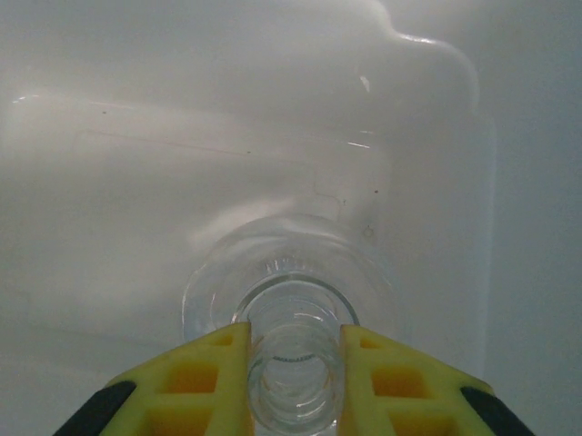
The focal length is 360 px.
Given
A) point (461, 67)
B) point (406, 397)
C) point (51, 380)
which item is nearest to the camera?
point (406, 397)

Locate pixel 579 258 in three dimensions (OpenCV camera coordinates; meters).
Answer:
(0.203, 0.029, 0.246)

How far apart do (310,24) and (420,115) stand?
0.109 metres

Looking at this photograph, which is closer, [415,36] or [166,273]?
[166,273]

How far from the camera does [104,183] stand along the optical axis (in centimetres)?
24.3

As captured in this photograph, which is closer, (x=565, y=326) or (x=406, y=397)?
(x=406, y=397)

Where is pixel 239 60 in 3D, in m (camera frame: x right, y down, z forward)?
(-0.038, -0.116, 0.260)

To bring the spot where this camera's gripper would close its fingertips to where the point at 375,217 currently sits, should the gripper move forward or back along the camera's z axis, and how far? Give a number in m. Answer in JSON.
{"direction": "forward", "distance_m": 0.153}

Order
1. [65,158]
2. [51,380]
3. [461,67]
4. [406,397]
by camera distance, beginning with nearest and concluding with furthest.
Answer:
[406,397] → [51,380] → [65,158] → [461,67]

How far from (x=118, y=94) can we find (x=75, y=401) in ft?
0.672

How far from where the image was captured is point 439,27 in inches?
10.71

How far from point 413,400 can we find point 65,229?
0.250 meters

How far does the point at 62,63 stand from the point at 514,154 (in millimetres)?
318

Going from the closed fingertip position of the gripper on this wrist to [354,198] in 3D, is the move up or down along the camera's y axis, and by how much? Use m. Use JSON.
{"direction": "up", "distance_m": 0.048}

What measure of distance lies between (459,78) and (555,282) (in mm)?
162

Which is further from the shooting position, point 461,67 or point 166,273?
point 461,67

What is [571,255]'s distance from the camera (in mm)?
246

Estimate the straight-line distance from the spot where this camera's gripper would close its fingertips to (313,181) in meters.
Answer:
0.167

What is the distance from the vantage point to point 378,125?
258 mm

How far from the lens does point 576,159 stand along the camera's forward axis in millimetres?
258

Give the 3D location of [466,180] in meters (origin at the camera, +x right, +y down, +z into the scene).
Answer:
(0.126, -0.027, 0.253)

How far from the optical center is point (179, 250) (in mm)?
238

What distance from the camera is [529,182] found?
25.4cm

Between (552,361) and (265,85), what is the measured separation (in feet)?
0.900

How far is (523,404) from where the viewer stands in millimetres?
229

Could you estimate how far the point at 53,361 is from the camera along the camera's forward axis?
224 mm

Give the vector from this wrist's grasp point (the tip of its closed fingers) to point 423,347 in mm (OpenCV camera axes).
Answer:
(87, 52, 141)
